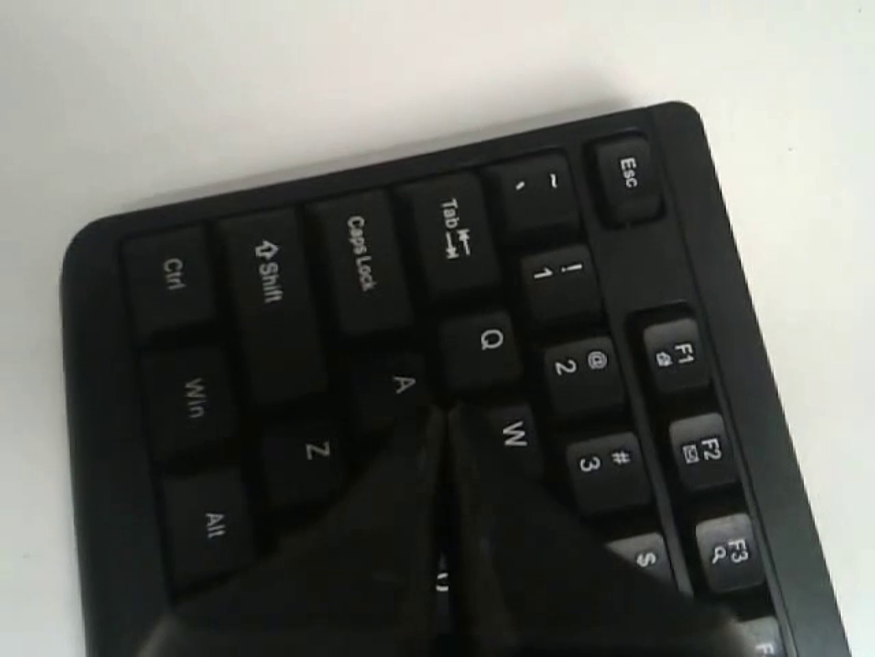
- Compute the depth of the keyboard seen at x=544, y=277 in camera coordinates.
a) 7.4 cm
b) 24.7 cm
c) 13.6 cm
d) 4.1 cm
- c
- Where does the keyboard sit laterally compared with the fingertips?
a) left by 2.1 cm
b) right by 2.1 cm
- b
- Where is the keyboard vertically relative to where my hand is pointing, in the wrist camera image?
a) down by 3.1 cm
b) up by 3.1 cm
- b
